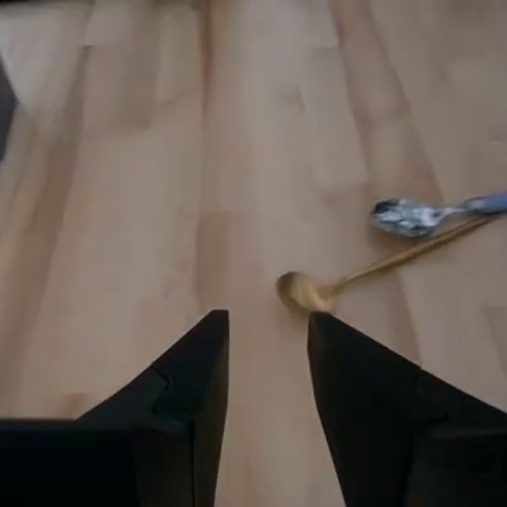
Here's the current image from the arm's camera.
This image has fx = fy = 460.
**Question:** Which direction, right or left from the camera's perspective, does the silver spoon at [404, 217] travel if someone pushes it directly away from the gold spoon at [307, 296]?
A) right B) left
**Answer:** A

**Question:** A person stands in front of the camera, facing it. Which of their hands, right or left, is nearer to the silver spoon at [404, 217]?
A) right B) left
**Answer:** B

